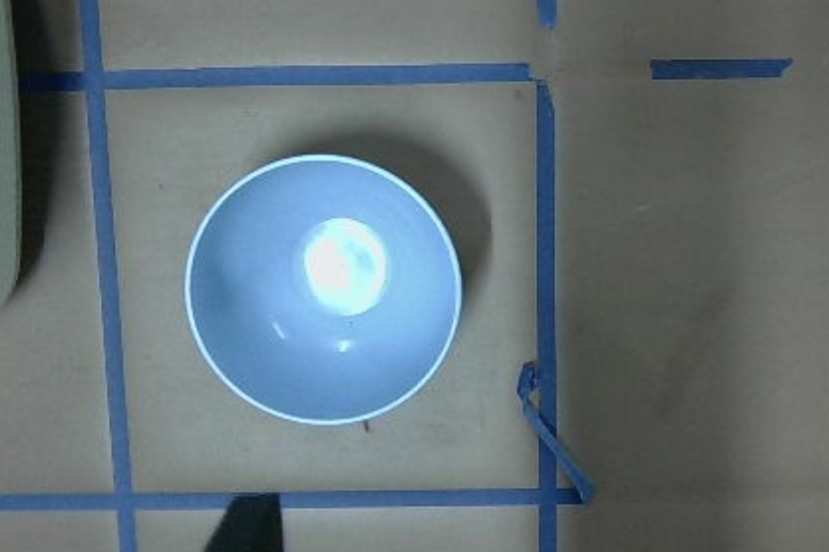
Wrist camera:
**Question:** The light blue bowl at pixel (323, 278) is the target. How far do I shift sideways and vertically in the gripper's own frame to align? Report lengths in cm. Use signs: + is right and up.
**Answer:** [-10.8, -3.7]

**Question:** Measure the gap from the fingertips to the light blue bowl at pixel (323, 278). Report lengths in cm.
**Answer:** 35.7

